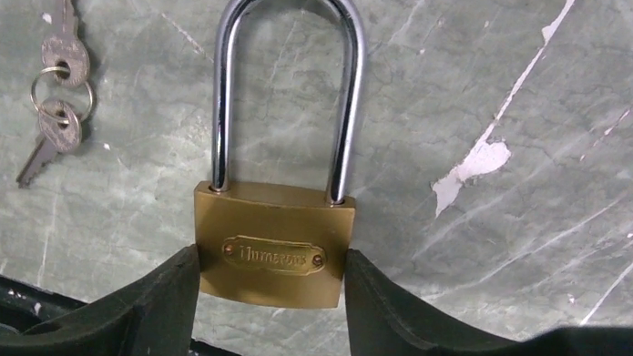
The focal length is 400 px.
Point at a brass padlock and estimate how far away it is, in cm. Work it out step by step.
Pixel: (272, 227)
Opposite edges: (212, 141), (349, 151)
Apparent span = √((349 − 212)² + (151 − 141)²) = 137 px
Real span ≈ 4.7 cm
Depth = focal length × real span ÷ apparent span = 400 × 4.7 ÷ 137 = 13.7 cm
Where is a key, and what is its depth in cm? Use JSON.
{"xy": [63, 49], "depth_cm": 12.8}
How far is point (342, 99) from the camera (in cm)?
13.1
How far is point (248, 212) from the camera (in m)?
0.14
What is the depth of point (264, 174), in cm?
14.6
